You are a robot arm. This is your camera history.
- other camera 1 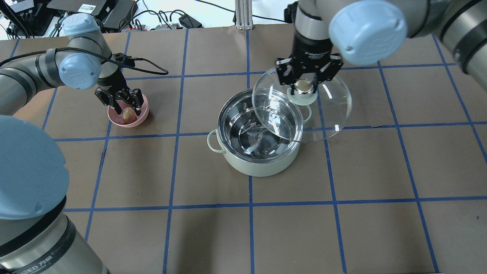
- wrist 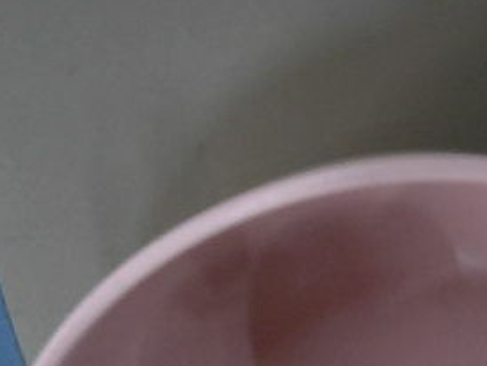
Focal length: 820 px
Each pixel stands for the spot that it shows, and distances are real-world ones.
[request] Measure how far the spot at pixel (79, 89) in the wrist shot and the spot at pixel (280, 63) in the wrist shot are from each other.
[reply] 38 millimeters
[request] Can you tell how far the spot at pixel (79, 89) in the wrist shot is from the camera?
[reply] 163 millimeters
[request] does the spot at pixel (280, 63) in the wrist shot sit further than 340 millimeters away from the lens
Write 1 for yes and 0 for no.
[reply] 0
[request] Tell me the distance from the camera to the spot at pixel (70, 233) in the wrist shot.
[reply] 172 millimeters
